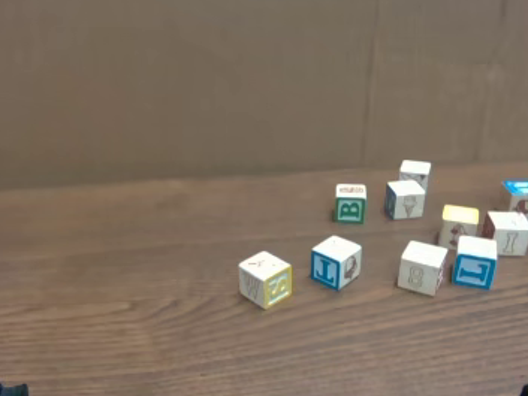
How far from the camera would you say the pale wooden cube at pixel (422, 257) is? Report lengths in centimetres.

38.2 centimeters

Before I do anything, I need to know how wide the pale wooden cube at pixel (422, 257) is. Report lengths in centimetres.

3.2 centimeters

